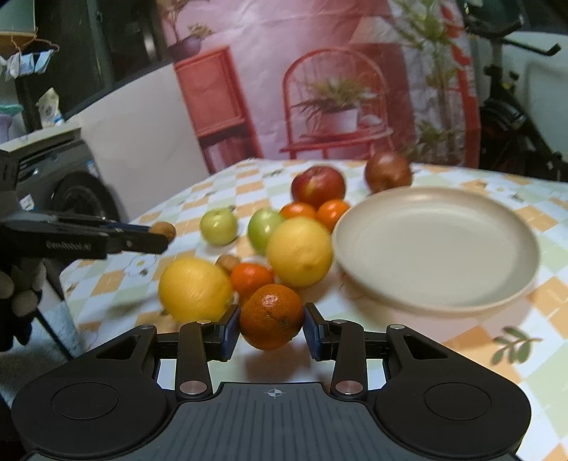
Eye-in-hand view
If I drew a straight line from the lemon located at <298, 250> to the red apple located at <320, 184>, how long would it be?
roughly 12.5 centimeters
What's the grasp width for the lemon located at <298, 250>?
roughly 5.1 centimeters
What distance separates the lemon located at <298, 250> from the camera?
roughly 19.4 centimeters
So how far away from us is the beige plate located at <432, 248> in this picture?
roughly 21.1 centimeters
